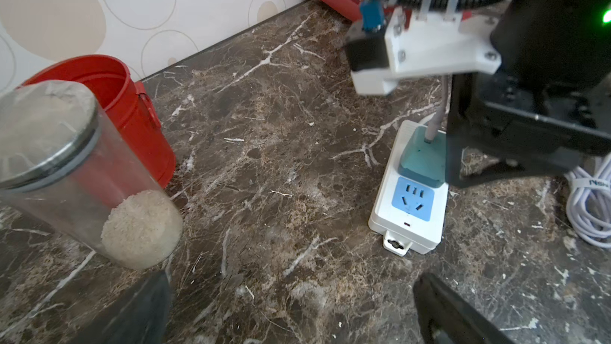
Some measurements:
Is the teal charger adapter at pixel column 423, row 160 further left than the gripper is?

no

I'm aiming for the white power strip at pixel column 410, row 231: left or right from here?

Right, I think.

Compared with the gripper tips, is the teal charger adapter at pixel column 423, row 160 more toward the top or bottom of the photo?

The teal charger adapter at pixel column 423, row 160 is nearer the top of the photo than the gripper tips.

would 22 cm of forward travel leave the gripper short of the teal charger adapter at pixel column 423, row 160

no

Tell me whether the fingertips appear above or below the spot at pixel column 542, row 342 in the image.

In the image, the fingertips are above the spot at pixel column 542, row 342.

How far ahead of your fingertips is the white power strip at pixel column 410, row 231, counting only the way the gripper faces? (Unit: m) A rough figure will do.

Roughly 0.10 m ahead of the tips.

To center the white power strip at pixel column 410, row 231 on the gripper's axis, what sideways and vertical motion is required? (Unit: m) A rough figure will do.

To center the white power strip at pixel column 410, row 231 on the tool axis, the gripper moves 0.11 m to the right and 0.08 m down.

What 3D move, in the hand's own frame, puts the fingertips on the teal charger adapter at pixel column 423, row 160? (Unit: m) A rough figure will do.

Move 0.12 m to the right, 0.03 m down and 0.13 m forward.

